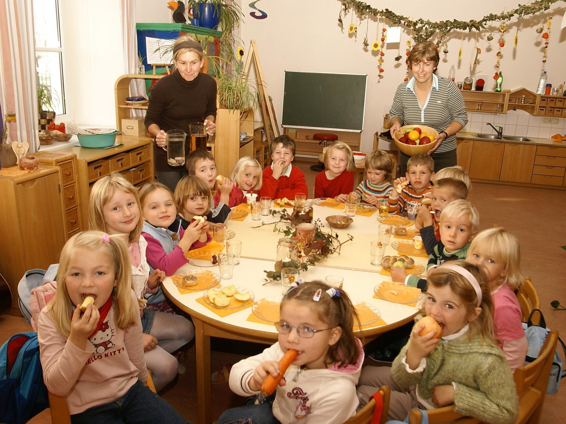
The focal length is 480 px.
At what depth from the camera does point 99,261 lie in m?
1.66

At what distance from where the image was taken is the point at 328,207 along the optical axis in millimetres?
3422

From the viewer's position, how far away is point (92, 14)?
491cm

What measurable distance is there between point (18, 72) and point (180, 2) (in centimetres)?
242

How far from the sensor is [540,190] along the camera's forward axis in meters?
7.13

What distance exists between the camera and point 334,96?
7.64m

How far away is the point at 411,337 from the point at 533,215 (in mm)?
5203

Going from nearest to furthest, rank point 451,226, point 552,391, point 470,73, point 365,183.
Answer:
point 552,391, point 451,226, point 365,183, point 470,73

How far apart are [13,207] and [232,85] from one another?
254cm

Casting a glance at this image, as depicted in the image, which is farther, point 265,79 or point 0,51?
point 265,79

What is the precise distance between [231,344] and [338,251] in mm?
950

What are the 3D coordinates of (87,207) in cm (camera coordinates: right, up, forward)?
(-163, 4, 397)

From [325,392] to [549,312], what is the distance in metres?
2.80

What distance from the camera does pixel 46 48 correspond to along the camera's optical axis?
465cm

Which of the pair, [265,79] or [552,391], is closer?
[552,391]

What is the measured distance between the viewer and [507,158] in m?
7.14

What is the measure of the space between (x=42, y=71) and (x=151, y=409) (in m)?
4.06

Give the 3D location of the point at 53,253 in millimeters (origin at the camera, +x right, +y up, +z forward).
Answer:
(-1707, -311, 3545)

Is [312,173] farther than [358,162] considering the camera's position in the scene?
Yes

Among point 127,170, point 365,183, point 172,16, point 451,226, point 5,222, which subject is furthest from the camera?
point 172,16

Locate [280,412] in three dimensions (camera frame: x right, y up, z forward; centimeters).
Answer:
(-1, -68, 161)

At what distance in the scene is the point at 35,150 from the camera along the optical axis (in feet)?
12.7

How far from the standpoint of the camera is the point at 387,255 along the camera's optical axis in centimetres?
252
